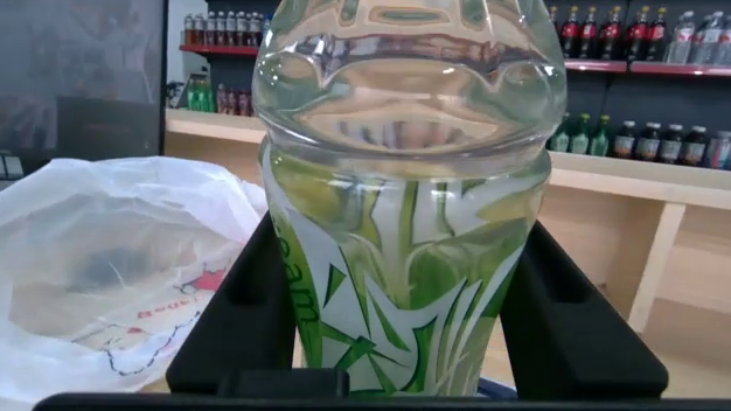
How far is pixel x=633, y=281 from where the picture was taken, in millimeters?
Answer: 446
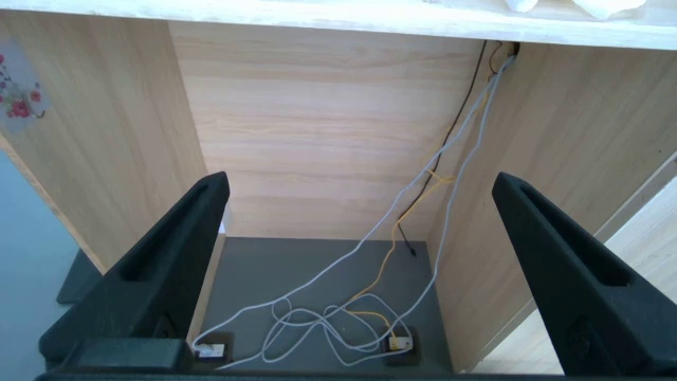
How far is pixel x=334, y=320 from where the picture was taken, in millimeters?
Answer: 1109
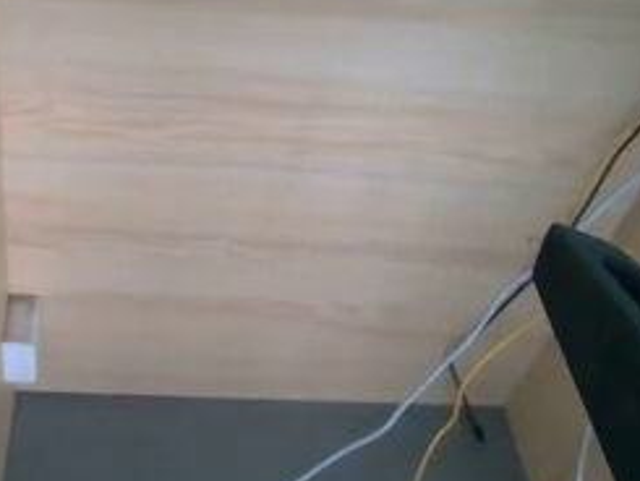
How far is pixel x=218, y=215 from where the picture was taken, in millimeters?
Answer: 1037
